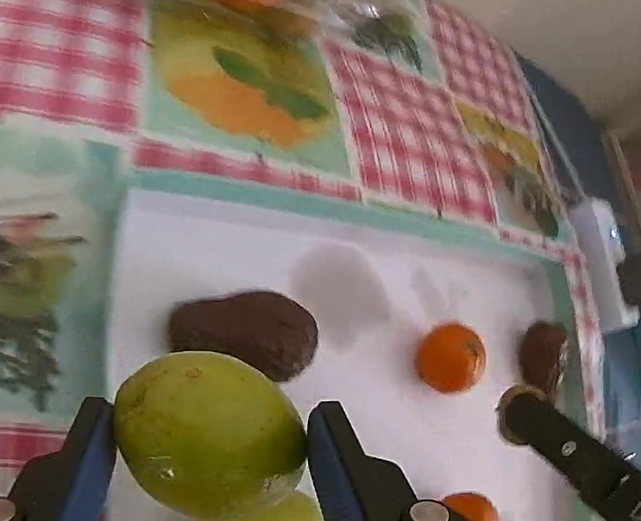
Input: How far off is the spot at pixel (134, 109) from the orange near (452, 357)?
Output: 7.5 inches
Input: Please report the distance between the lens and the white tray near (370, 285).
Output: 10.7 inches
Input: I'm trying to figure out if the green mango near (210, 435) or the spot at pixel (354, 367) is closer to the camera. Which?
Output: the green mango near (210, 435)
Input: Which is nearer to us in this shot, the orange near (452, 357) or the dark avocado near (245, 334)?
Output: the dark avocado
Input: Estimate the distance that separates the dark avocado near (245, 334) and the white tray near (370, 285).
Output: 3.8 inches
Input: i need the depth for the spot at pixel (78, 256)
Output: 7.6 inches
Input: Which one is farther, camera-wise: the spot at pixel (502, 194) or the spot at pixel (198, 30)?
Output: the spot at pixel (502, 194)
